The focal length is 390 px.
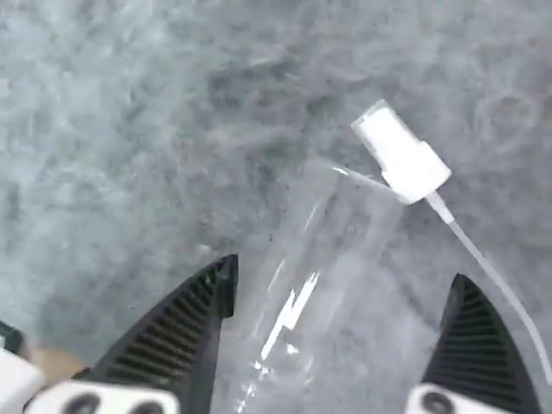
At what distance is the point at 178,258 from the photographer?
0.616ft

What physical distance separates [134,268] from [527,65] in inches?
7.86

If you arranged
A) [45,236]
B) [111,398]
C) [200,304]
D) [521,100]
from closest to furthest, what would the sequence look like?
[111,398]
[200,304]
[521,100]
[45,236]

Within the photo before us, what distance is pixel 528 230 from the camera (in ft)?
0.557

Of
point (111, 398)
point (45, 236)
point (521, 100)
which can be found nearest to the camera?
point (111, 398)

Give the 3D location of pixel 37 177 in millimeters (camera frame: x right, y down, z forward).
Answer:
(-122, -15, 193)

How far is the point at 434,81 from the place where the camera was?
6.66 inches

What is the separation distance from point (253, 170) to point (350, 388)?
0.115 metres

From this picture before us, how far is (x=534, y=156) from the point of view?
16.9cm

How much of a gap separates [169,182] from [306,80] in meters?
0.078

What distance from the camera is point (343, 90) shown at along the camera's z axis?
173mm

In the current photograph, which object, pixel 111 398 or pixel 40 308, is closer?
pixel 111 398

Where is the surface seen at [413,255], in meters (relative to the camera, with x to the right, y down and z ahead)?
(0.059, 0.022, 0.178)

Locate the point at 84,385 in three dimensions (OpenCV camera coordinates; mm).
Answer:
(-38, 33, 73)

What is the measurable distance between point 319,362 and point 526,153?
0.133 meters

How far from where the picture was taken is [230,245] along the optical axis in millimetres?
185

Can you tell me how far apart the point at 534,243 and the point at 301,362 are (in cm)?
11.8

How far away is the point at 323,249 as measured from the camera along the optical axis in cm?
18.1

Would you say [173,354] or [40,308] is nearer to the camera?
[173,354]

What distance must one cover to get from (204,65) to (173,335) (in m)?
0.126

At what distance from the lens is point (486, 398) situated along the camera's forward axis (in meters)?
0.078

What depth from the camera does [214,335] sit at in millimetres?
102

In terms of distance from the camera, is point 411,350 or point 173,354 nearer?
point 173,354
